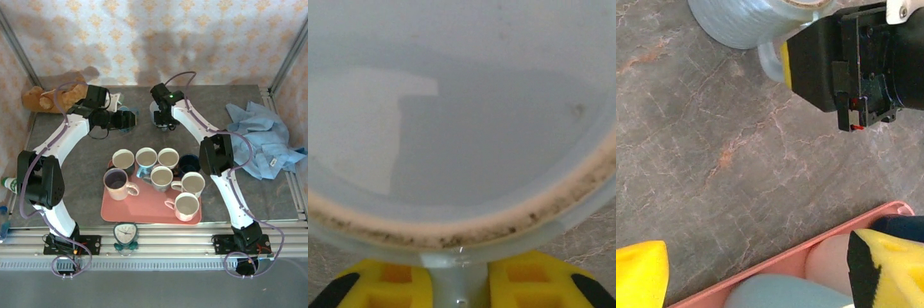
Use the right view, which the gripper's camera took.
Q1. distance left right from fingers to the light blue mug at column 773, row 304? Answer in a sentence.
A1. The side-to-side move that centers the gripper on the light blue mug at column 773, row 304 is 11 millimetres right.

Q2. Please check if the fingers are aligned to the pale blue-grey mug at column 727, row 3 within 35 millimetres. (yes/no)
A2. no

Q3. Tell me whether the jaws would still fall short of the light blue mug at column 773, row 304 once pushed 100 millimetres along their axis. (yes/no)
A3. no

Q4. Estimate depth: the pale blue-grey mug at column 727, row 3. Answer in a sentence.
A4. Judging by eye, the pale blue-grey mug at column 727, row 3 is 226 millimetres from the camera.

